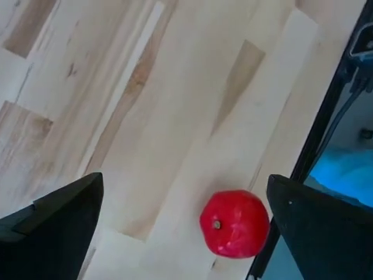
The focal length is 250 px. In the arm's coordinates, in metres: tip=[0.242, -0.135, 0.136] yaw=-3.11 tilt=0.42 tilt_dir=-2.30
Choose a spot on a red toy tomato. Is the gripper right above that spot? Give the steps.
Red toy tomato: at (234, 224)
Spot straight below the gripper: (133, 153)
Gap right in the picture ≈ 0.081 m
Gap up in the picture ≈ -0.062 m
Picture right, in the arm's axes = (cos(yaw), sin(yaw)) = (cos(-3.11), sin(-3.11)) = (-1.000, -0.032)
Picture up, in the arm's axes = (-sin(yaw), cos(yaw)) = (0.032, -1.000)
Move = gap right × picture right + gap up × picture up = 0.081 × (-1.000, -0.032) + (-0.062) × (0.032, -1.000) = (-0.083, 0.059) m
Target = tip + move = (0.242, -0.135) + (-0.083, 0.059) = (0.159, -0.076) m
Distance to move = √((-0.083)² + 0.059²) = 0.102 m
Lined up (within 0.02 m)? 0.102 ≥ 0.02, so no
